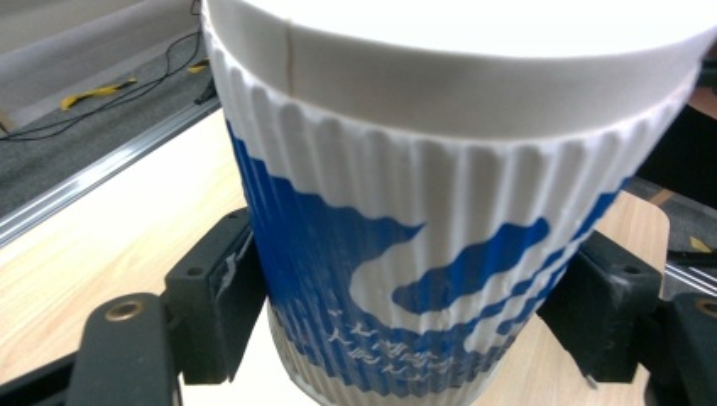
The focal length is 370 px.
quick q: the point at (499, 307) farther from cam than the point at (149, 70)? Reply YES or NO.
NO
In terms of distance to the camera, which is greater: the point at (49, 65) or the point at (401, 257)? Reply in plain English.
That would be the point at (49, 65).
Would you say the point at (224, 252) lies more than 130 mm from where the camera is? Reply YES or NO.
NO
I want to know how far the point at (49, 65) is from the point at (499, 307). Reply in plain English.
roughly 1937 mm
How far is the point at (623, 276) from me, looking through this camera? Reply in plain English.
The camera is 69 mm from the point at (623, 276).
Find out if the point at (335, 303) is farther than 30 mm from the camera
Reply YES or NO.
YES
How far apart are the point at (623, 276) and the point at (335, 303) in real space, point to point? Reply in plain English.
Straight line: 55 mm.
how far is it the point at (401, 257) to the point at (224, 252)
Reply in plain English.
They're about 40 mm apart.
